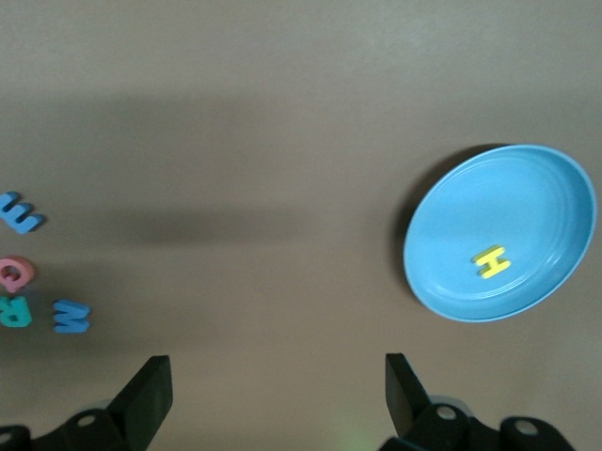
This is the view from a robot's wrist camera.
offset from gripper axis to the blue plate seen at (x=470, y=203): right 182mm and up 60mm
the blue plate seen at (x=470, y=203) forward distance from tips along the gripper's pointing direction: 209mm
